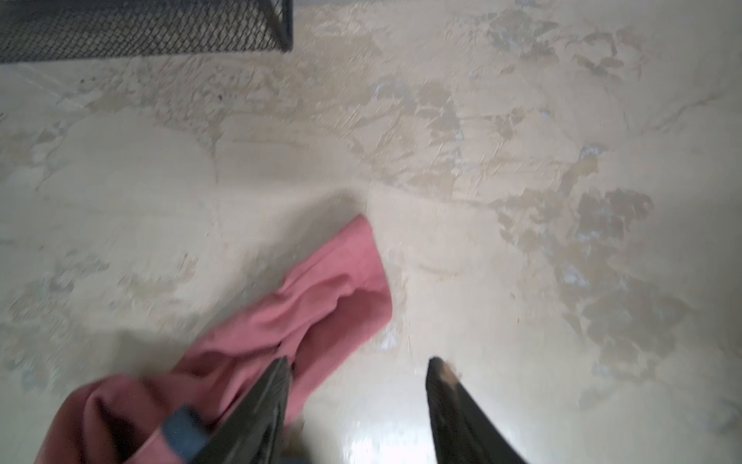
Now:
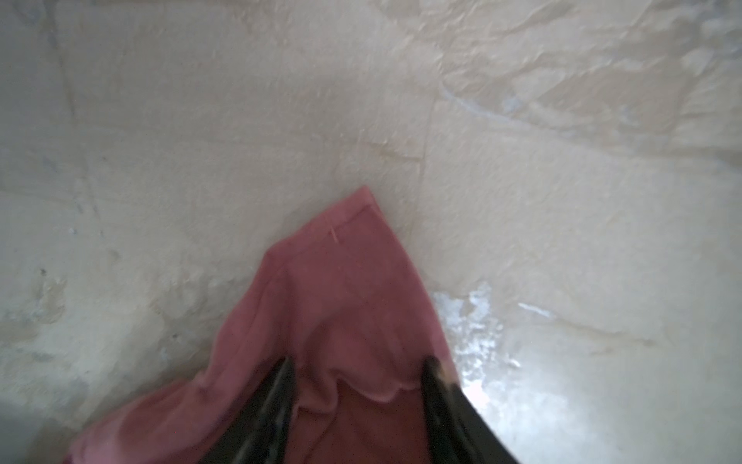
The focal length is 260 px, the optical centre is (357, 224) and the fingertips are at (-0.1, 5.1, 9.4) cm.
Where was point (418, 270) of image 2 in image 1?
[375, 244]
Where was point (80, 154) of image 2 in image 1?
[217, 199]
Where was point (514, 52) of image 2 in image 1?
[396, 166]
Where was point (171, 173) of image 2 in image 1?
[259, 208]
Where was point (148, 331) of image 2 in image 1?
[238, 283]
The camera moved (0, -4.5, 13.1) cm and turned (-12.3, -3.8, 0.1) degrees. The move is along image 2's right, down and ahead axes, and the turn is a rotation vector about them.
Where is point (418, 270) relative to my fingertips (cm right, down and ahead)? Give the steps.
Match in image 1: (375, 244)
Lens distortion: small
Corrected for the turn = (375, 244) rotated by (12.3, 3.8, -0.1) degrees = (393, 188)
Parallax in y = 188 − 270 = -82 px
Pixels from centre = 188 − 224 = -36 px
Depth = (focal length × move down − pixels from centre × move ahead) ÷ parallax = (260 × (-4.5) − (-36) × 13.1) ÷ (-82) = (-1170 − (-471.6)) ÷ (-82) = -698.4 ÷ (-82) = 8.5 cm
Right of the camera = (x − centre x) × depth ÷ focal length = (418 − 357) × 8.5 ÷ 260 = 2.0 cm
Down from the camera = (y − centre y) × depth ÷ focal length = (270 − 224) × 8.5 ÷ 260 = 1.5 cm
Offset = (right, down, depth) − fingertips = (2.0, 1.5, 8.5) − (-0.1, 5.1, 9.4) = (2.1, -3.6, -0.9) cm
If I closed now, would that point be between the fingertips? no
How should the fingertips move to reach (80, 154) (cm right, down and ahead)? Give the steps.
Match in image 1: (217, 199)
Lens distortion: small
Corrected for the turn = (217, 199) rotated by (12.3, 3.8, -0.1) degrees = (233, 143)
Parallax in x = 233 − 80 = 153 px
Pixels from centre = 233 − 357 = -124 px
Depth = (focal length × move right − pixels from centre × move ahead) ÷ parallax = (260 × 0 − (-124) × 13.1) ÷ 153 = (0 − (-1624.4)) ÷ 153 = 1624.4 ÷ 153 = 10.6 cm
Right of the camera ≈ -11.3 cm
Down from the camera ≈ -2.7 cm
Offset = (right, down, depth) − fingertips = (-11.3, -2.7, 10.6) − (-0.1, 5.1, 9.4) = (-11.2, -7.8, 1.2) cm
If I closed now, would that point be between the fingertips? no
